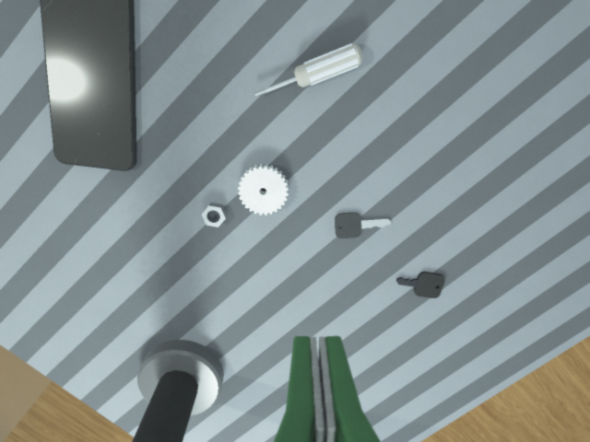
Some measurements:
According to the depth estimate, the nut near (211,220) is 36.8 centimeters from the camera.
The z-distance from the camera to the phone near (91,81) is 32.3 centimeters.
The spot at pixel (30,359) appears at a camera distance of 43.2 centimeters.
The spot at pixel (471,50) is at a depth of 32.2 centimeters.
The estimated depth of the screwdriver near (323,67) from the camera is 31.1 centimeters.
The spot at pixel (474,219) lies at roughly 37.3 centimeters from the camera.
